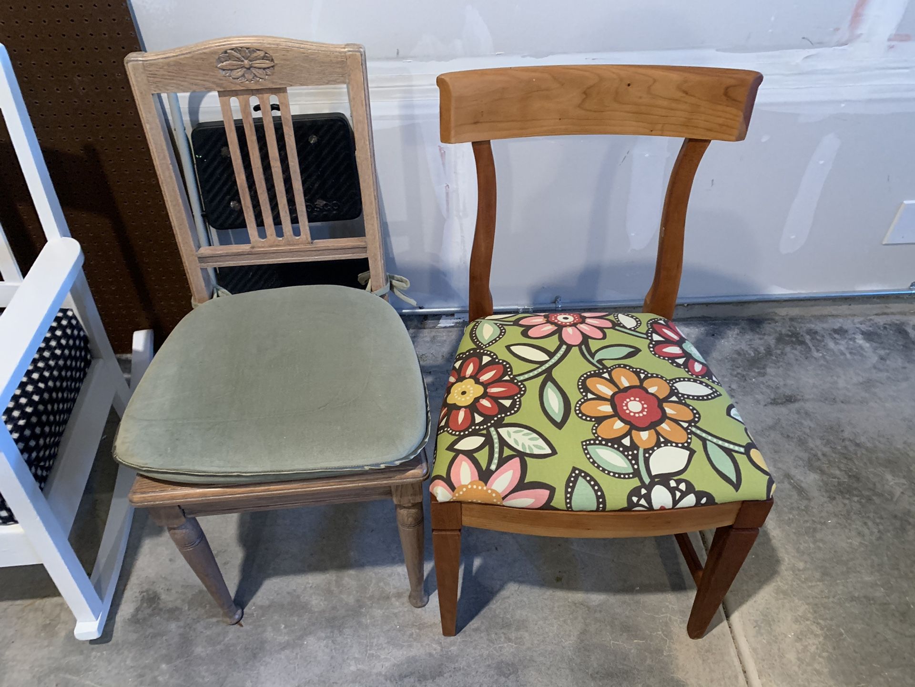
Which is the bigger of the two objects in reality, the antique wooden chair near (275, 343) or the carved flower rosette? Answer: The antique wooden chair
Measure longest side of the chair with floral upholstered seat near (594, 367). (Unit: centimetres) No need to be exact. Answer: 82cm
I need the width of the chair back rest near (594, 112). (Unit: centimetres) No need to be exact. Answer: 44cm
